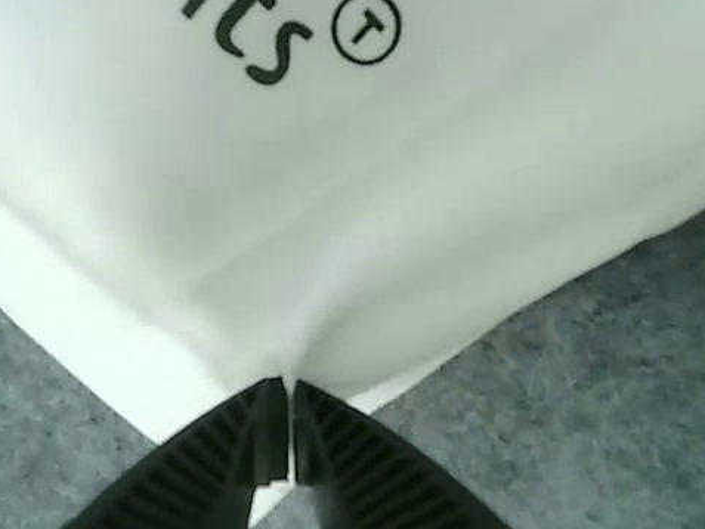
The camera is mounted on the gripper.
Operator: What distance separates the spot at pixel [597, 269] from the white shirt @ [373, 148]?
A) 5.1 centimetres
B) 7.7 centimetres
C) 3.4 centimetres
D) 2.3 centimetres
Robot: A
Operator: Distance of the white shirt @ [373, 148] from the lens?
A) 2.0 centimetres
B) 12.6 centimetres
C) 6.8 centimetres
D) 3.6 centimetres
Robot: B
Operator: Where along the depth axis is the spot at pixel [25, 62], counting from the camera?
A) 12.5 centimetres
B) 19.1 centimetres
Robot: A
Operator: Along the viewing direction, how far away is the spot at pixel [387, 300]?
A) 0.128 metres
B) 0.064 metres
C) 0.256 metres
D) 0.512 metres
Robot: A
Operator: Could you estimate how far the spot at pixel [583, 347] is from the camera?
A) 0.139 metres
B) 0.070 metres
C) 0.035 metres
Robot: A
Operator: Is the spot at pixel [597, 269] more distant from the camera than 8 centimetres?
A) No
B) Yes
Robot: B
